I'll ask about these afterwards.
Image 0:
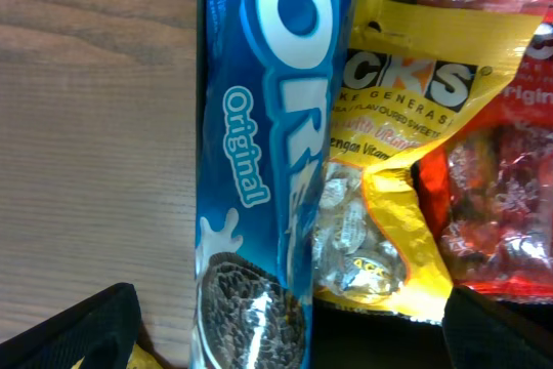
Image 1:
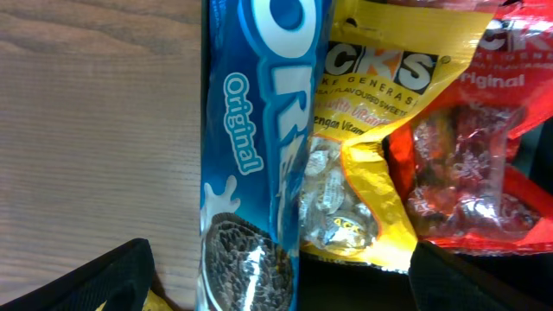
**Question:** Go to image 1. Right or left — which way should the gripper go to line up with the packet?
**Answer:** right

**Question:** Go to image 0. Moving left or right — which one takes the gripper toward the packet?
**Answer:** right

